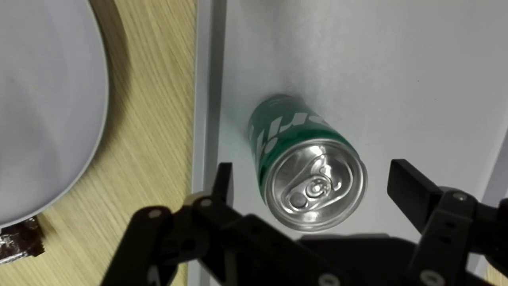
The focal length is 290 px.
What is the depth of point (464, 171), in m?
0.28
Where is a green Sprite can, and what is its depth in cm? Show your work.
Location: (300, 159)
Opposite edges: (265, 203), (332, 128)
Span in the image = √((332 − 265)² + (203 − 128)²) = 101 px
True span ≈ 5.3 cm
Depth = focal length × true span ÷ span in the image = 290 × 5.3 ÷ 101 = 15.2 cm
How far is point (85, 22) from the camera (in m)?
0.21
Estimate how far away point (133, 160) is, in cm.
24.7
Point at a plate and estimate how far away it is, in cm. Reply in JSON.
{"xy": [44, 99], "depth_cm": 22.1}
